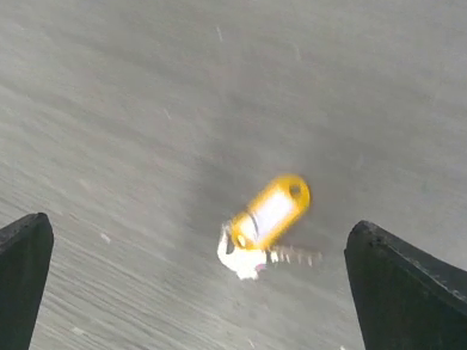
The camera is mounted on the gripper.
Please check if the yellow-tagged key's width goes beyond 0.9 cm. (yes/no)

Yes

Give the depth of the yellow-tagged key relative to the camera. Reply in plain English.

The camera is 27.4 cm from the yellow-tagged key.

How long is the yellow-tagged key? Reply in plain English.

Roughly 4.9 cm at its longest.

